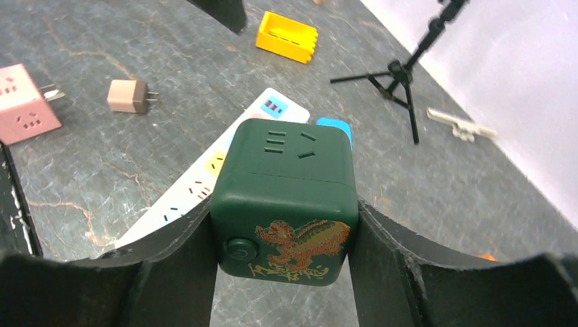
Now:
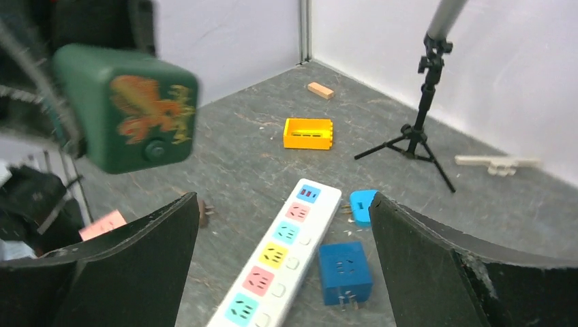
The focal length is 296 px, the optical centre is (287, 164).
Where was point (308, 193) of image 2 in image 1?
[273, 107]
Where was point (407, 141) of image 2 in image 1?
[391, 79]
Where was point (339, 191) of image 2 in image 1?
[307, 113]
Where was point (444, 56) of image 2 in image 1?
out of view
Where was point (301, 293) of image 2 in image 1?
hidden
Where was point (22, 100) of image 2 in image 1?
out of view
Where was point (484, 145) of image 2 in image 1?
[456, 105]
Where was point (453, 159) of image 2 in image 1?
[426, 110]
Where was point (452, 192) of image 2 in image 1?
[415, 143]
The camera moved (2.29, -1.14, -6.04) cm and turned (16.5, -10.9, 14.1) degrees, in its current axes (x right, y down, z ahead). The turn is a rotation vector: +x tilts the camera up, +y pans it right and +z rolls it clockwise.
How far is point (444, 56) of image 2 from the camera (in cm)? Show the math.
Same point in image 1: out of view, so can't triangulate
Depth by eye ~ 62.1 cm
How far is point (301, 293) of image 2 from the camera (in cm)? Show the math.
Same point in image 1: hidden, so can't triangulate
Depth by eye ~ 41.0 cm
